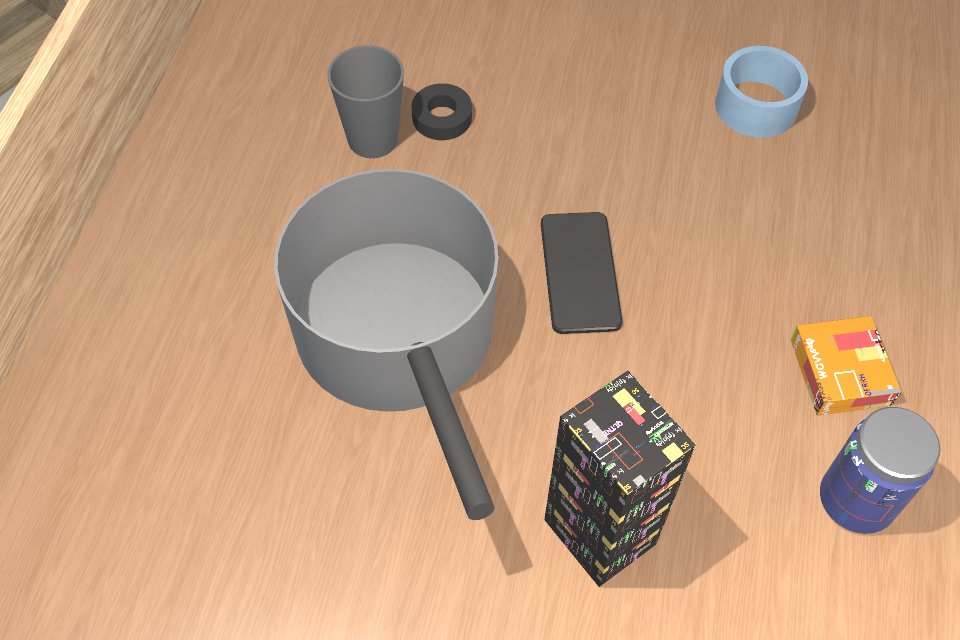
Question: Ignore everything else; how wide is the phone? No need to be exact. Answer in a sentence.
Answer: The physical width of the phone comes out to 7 centimetres.

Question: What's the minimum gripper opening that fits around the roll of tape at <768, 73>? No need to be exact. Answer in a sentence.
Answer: The true width of the roll of tape at <768, 73> is 9 centimetres.

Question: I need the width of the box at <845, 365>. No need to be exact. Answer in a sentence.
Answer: The estimated width of the box at <845, 365> is 8 centimetres.

